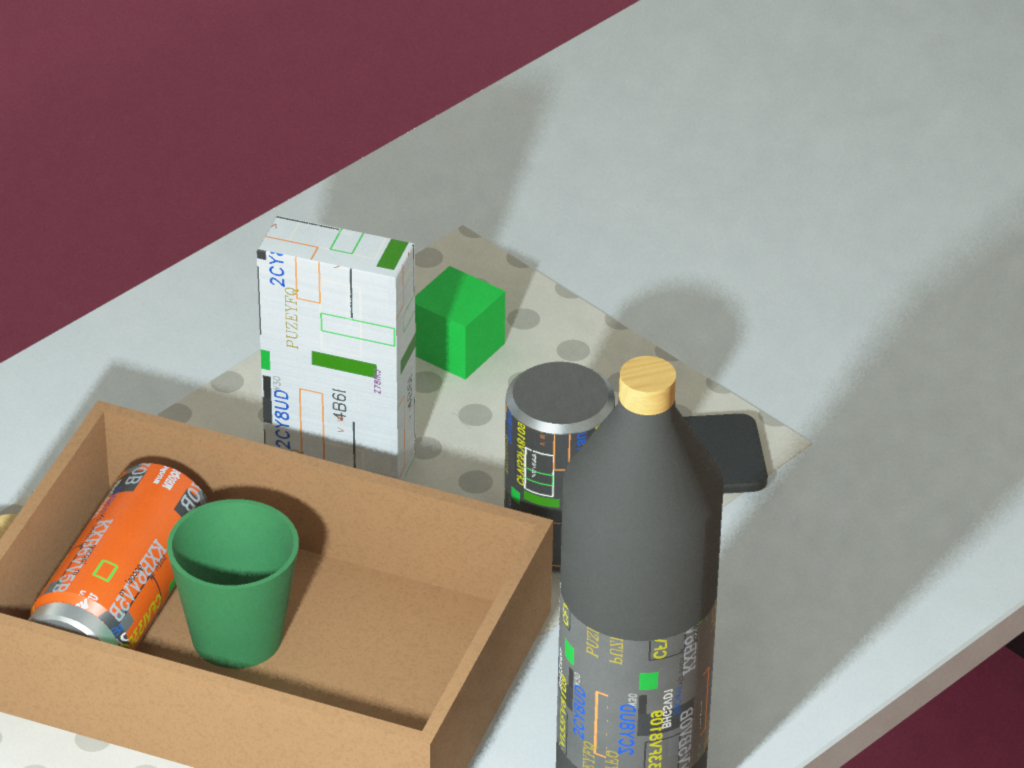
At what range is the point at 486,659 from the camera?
2.332 m

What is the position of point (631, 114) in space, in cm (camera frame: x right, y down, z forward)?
(8.4, -19.0, 283.6)

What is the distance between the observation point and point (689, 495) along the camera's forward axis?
2164 mm

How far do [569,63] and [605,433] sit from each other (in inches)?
29.99

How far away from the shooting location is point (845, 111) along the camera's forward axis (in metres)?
2.841

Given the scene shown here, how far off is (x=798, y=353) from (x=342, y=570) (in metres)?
0.364

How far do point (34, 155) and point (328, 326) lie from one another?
5.720 ft

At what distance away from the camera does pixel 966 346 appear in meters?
2.646

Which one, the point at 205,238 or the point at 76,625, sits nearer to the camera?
the point at 76,625

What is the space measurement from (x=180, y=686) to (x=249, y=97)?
6.500 feet

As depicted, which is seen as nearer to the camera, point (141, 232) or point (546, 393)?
point (546, 393)

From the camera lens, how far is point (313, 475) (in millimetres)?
2440

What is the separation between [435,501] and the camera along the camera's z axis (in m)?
2.416

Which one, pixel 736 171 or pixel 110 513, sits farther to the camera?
pixel 736 171

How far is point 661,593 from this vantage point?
2190mm

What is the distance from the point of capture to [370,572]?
247.0 cm

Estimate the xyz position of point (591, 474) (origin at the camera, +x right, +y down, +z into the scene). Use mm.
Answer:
(43, 49, 2169)

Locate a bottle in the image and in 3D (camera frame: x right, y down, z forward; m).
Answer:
(638, 584), at (0.069, 0.109, 2.184)

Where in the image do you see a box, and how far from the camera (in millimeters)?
(338, 345), 2466 millimeters
